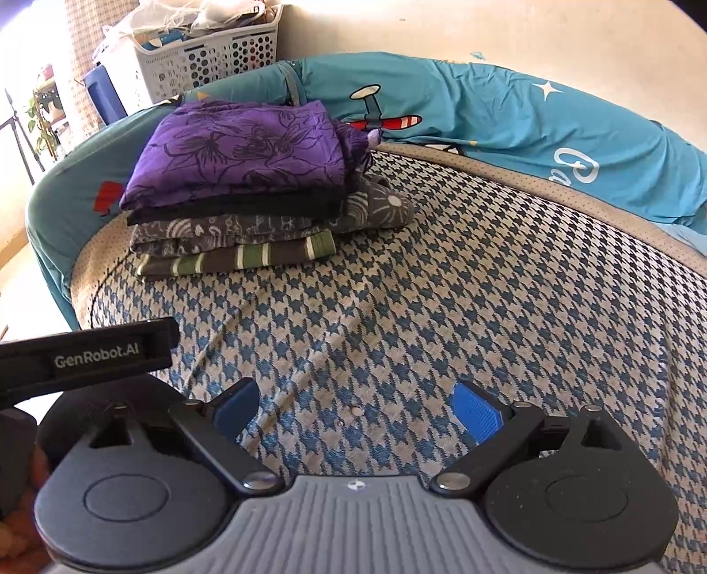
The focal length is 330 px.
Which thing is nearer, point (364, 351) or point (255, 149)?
point (364, 351)

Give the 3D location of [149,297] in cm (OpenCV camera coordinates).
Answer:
(-24.0, -0.9, 32.9)

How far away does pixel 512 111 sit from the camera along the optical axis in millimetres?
416

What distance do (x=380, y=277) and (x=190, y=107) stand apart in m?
0.383

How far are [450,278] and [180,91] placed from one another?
2.080 feet

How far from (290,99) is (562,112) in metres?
0.530

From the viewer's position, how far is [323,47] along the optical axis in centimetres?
60.2

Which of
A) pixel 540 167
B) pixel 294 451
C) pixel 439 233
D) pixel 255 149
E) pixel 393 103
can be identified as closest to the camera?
pixel 294 451

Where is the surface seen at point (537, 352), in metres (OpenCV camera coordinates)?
(0.165, 0.043, 0.265)

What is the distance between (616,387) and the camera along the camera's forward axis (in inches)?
9.04

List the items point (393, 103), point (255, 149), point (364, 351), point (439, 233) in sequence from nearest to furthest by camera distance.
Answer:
point (364, 351), point (255, 149), point (439, 233), point (393, 103)

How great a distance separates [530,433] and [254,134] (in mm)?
376

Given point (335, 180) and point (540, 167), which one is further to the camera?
point (540, 167)

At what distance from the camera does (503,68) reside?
0.410 meters

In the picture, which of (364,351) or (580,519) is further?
(364,351)

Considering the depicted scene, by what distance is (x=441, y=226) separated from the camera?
39.0 cm

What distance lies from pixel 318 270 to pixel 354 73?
0.460 meters

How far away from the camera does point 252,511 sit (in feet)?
0.156

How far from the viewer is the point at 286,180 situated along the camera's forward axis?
0.305 m

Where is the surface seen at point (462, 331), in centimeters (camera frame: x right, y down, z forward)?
(9.7, 2.4, 28.8)

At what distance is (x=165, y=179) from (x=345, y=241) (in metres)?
0.217

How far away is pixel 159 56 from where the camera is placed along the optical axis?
40.4 centimetres

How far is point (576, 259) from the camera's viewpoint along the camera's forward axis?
0.334 meters
